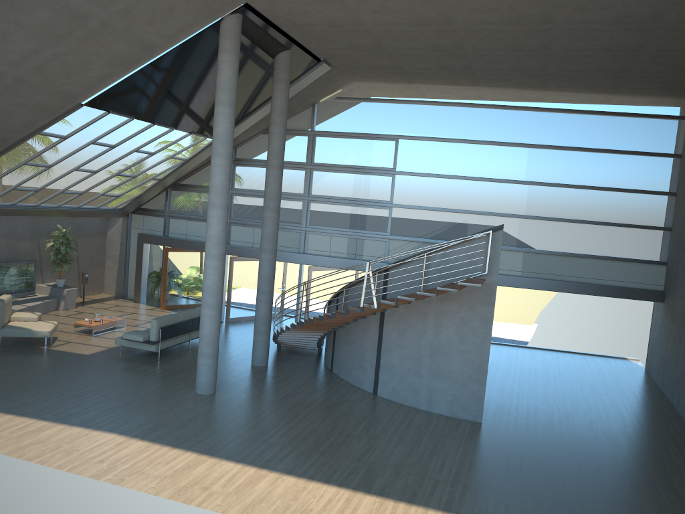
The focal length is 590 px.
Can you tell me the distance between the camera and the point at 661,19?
374 inches

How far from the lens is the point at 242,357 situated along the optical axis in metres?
13.9

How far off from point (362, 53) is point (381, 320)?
19.5ft

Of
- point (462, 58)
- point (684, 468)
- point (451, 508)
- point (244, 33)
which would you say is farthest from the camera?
point (462, 58)

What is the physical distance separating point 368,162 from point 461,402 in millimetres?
7766

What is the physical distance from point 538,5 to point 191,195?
12189 millimetres

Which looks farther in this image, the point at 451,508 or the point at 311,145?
the point at 311,145

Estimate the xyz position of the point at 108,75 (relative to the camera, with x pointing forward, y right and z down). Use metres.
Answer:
(10.93, -4.31, -3.35)

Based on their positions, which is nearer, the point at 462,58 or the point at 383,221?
the point at 462,58

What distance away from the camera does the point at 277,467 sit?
8.30 metres

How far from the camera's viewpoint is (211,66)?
1207cm

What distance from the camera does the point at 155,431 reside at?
361 inches

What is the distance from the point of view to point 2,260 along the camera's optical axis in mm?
16469

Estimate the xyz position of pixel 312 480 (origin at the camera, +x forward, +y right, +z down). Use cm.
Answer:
(799, -41, 301)

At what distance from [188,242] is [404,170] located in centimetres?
702

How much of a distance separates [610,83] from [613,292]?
17.1 feet

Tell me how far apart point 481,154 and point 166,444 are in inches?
431

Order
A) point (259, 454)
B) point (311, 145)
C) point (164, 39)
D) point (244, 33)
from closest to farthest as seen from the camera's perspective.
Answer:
1. point (259, 454)
2. point (164, 39)
3. point (244, 33)
4. point (311, 145)

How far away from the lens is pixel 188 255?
19.0 meters

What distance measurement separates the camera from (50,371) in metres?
11.6

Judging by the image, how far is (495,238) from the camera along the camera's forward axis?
1057 cm

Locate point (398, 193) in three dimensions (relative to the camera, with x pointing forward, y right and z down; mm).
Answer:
(16274, 1532, -1734)

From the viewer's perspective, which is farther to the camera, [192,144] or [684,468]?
[192,144]
